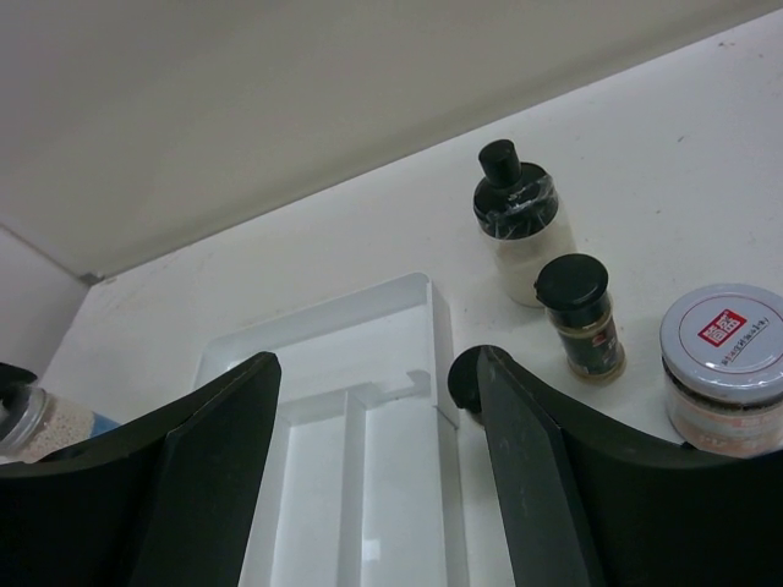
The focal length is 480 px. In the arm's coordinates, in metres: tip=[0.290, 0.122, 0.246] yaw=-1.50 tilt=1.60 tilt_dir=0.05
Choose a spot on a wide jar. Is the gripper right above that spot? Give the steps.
Wide jar: at (722, 333)
Spot straight below the gripper: (553, 540)
Offset right in the picture ≈ 0.118 m
Offset up in the picture ≈ 0.056 m
Picture right, in the arm's axes = (cos(yaw), sin(yaw)) = (cos(-1.50), sin(-1.50)) = (0.071, -0.997)
Picture up, in the arm's axes = (-sin(yaw), cos(yaw)) = (0.997, 0.071)
Move = offset right × picture right + offset up × picture up = 0.118 × (0.071, -0.997) + 0.056 × (0.997, 0.071) = (0.064, -0.114) m
Target = tip + move = (0.290, 0.122) + (0.064, -0.114) = (0.354, 0.008) m
Length of the move = √(0.064² + (-0.114)²) = 0.131 m
Lined up (within 0.02 m)? 0.131 ≥ 0.02, so no
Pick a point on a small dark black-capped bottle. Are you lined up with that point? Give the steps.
Small dark black-capped bottle: at (571, 286)
Spot straight below the gripper: (553, 540)
Offset right in the picture ≈ 0.059 m
Offset up in the picture ≈ 0.103 m
Picture right, in the arm's axes = (cos(yaw), sin(yaw)) = (cos(-1.50), sin(-1.50)) = (0.071, -0.997)
Picture up, in the arm's axes = (-sin(yaw), cos(yaw)) = (0.997, 0.071)
Move = offset right × picture right + offset up × picture up = 0.059 × (0.071, -0.997) + 0.103 × (0.997, 0.071) = (0.107, -0.052) m
Target = tip + move = (0.290, 0.122) + (0.107, -0.052) = (0.397, 0.070) m
Length of the move = √(0.107² + (-0.052)²) = 0.119 m
Lined up (within 0.02 m)? 0.119 ≥ 0.02, so no
